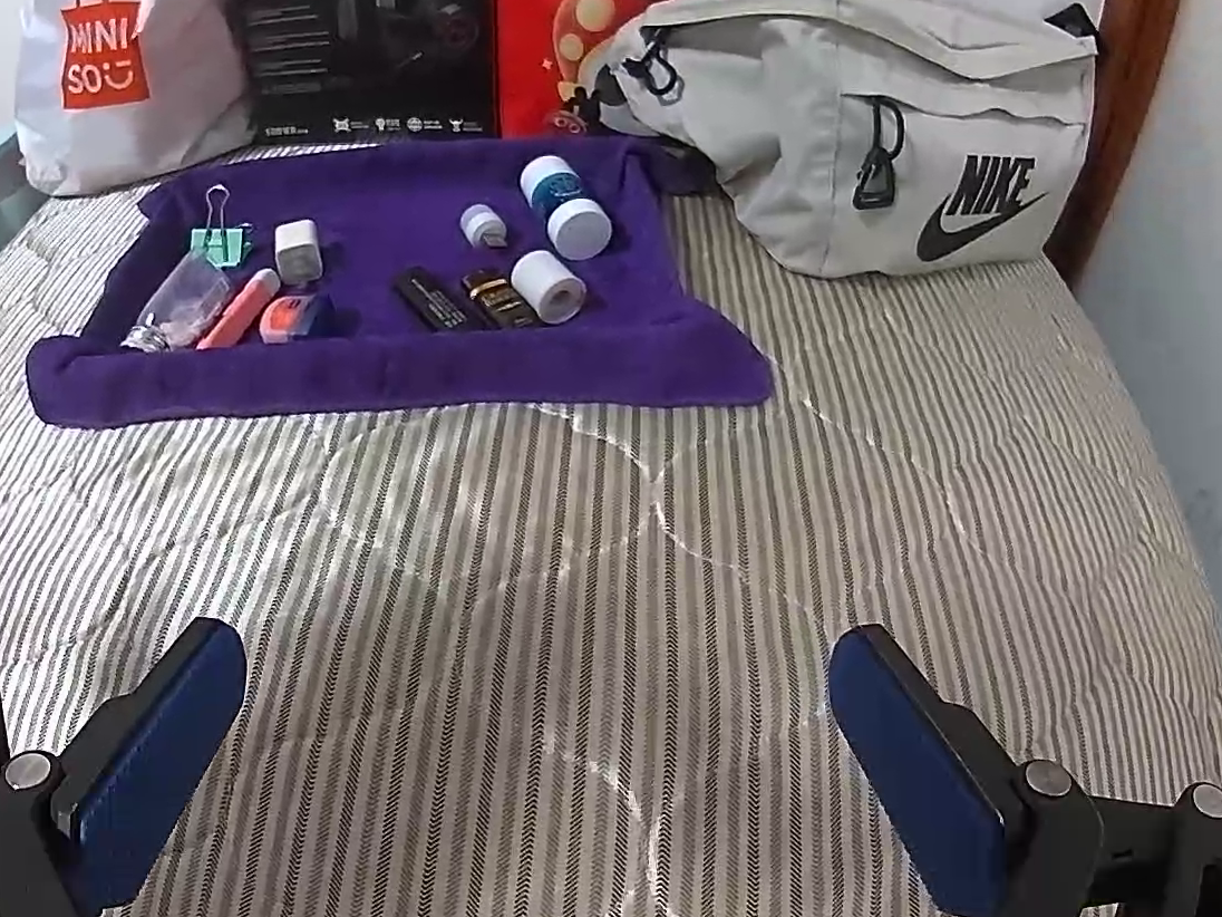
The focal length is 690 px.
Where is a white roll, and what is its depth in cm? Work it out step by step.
Pixel: (546, 285)
Edge pixels: (520, 259), (574, 313)
Span in the image = √((574 − 520)² + (313 − 259)²) = 76 px
Real span ≈ 4.1 cm
Distance = focal length × real span / span in the image = 690 × 4.1 / 76 = 37.2 cm
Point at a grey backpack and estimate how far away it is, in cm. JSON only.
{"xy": [874, 129], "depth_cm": 32.7}
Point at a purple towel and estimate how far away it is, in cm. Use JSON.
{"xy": [386, 204], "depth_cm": 44.8}
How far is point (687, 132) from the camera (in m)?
0.376
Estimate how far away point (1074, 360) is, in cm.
36.8
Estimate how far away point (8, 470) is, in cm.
30.6
